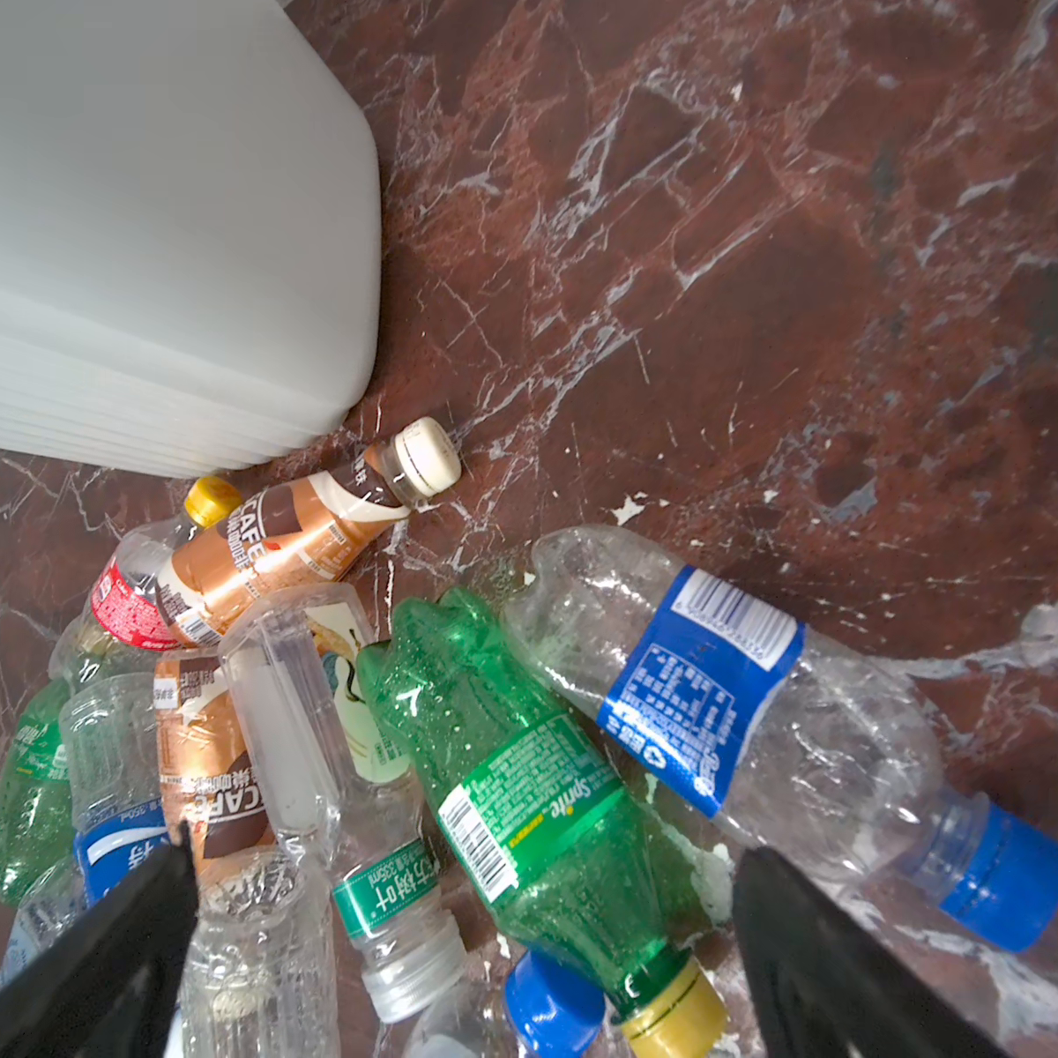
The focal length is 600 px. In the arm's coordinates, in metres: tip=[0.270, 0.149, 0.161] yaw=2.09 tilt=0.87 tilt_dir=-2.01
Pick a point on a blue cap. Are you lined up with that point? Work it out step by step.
Blue cap: at (1010, 890)
Going straight down, the gripper lands at: (652, 774)
Error right in the image ≈ 0.082 m
Error up in the image ≈ -0.020 m
Image right, in the arm's axes = (cos(yaw), sin(yaw)) = (cos(2.09), sin(2.09)) = (-0.496, 0.868)
Image up, in the arm's axes = (-sin(yaw), cos(yaw)) = (-0.868, -0.496)
Move = error right × image right + error up × image up = 0.082 × (-0.496, 0.868) + (-0.020) × (-0.868, -0.496) = (-0.023, 0.081) m
Target = tip + move = (0.270, 0.149) + (-0.023, 0.081) = (0.247, 0.230) m
Distance to move = √((-0.023)² + 0.081²) = 0.084 m
Lined up (within 0.02 m)? 0.084 ≥ 0.02, so no
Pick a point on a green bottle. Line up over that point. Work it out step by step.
Green bottle: at (546, 828)
Going straight down, the gripper lands at: (652, 774)
Error right in the image ≈ -0.030 m
Error up in the image ≈ -0.015 m
Image right, in the arm's axes = (cos(yaw), sin(yaw)) = (cos(2.09), sin(2.09)) = (-0.496, 0.868)
Image up, in the arm's axes = (-sin(yaw), cos(yaw)) = (-0.868, -0.496)
Move = error right × image right + error up × image up = -0.030 × (-0.496, 0.868) + (-0.015) × (-0.868, -0.496) = (0.028, -0.019) m
Target = tip + move = (0.270, 0.149) + (0.028, -0.019) = (0.298, 0.130) m
Distance to move = √(0.028² + (-0.019)²) = 0.034 m
Already lined up (within 0.02 m)? 0.034 ≥ 0.02, so no
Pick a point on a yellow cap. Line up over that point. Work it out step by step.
Yellow cap: at (669, 1023)
Going straight down, the gripper lands at: (652, 774)
Error right in the image ≈ -0.001 m
Error up in the image ≈ -0.064 m
Image right, in the arm's axes = (cos(yaw), sin(yaw)) = (cos(2.09), sin(2.09)) = (-0.496, 0.868)
Image up, in the arm's axes = (-sin(yaw), cos(yaw)) = (-0.868, -0.496)
Move = error right × image right + error up × image up = -0.001 × (-0.496, 0.868) + (-0.064) × (-0.868, -0.496) = (0.056, 0.031) m
Target = tip + move = (0.270, 0.149) + (0.056, 0.031) = (0.326, 0.180) m
Distance to move = √(0.056² + 0.031²) = 0.064 m
Already lined up (within 0.02 m)? 0.064 ≥ 0.02, so no
